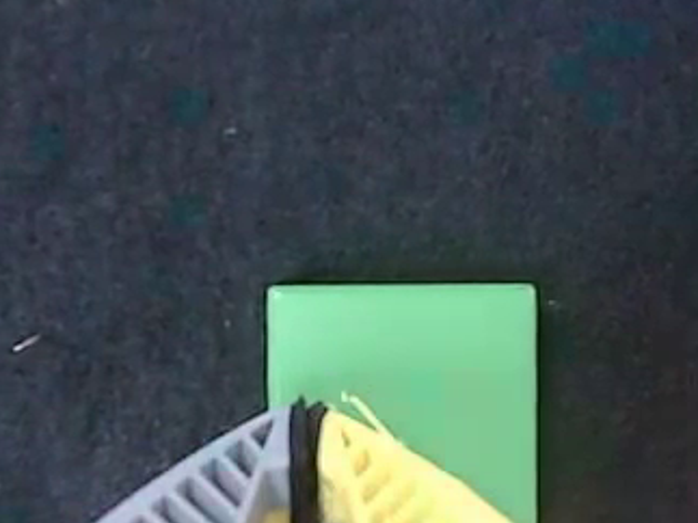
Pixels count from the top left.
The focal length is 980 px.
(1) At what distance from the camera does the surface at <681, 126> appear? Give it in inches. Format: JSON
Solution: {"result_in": 5.3}
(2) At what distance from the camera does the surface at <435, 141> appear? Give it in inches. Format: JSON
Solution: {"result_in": 5.3}
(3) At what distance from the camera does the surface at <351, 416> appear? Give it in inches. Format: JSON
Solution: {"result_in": 5.0}
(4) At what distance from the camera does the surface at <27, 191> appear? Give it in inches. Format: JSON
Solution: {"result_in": 5.2}
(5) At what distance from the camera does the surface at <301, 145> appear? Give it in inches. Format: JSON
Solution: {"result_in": 5.3}
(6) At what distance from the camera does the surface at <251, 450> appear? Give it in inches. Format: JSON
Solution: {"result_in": 4.5}
